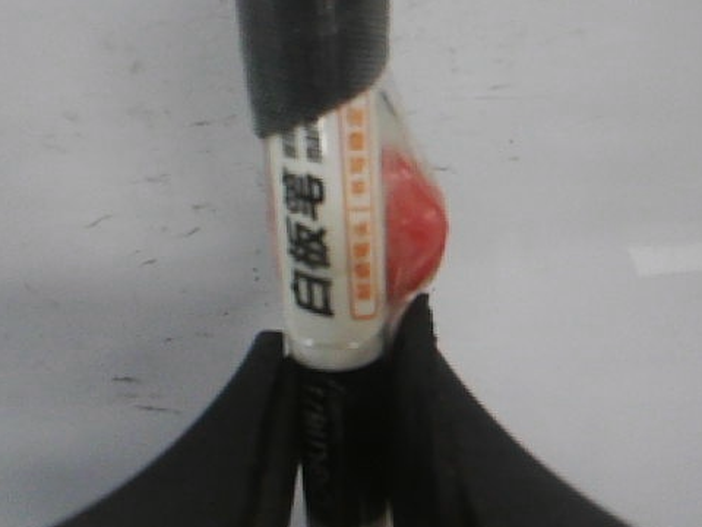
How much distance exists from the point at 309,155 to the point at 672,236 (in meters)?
0.12

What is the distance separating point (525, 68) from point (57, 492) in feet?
0.67

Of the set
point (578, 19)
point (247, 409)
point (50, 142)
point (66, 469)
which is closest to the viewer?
point (247, 409)

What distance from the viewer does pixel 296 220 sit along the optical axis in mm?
102

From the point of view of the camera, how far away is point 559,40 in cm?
15.8

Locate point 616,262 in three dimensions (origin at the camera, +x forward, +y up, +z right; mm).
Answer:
(188, 0, 69)

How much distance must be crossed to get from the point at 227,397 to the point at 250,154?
0.09 meters

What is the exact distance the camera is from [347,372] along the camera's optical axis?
0.355 feet

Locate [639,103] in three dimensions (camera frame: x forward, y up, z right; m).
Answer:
(0.165, 0.037, 0.067)

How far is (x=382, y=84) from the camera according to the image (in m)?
0.10

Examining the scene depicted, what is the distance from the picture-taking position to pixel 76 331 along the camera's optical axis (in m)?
0.21

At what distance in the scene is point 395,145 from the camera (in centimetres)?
11.4

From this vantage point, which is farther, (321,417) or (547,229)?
(547,229)

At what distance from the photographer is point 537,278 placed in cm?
19.2

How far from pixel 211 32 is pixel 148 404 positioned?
119 mm

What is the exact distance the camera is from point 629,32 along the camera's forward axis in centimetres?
15.6

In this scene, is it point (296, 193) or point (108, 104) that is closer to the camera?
point (296, 193)

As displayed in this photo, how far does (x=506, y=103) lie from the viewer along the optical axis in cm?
16.6

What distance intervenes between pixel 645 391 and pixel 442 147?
97mm

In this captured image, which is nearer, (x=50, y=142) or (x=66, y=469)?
(x=50, y=142)

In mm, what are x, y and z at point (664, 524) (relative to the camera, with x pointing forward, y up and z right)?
(238, -83, 101)

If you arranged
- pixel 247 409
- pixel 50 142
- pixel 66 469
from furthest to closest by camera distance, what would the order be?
pixel 66 469
pixel 50 142
pixel 247 409

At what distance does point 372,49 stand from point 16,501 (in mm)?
225
